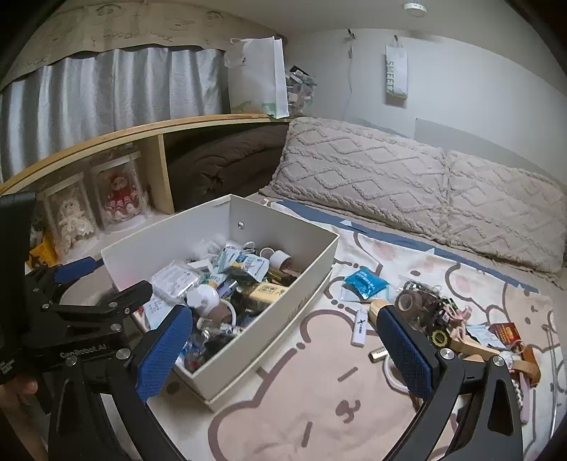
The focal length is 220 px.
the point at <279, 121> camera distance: 86.0 centimeters.
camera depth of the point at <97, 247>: 44.7 centimeters.
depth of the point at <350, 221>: 63.4 centimeters.
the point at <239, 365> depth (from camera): 20.6 centimeters.
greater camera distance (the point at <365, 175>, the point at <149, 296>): The point at <365, 175>.
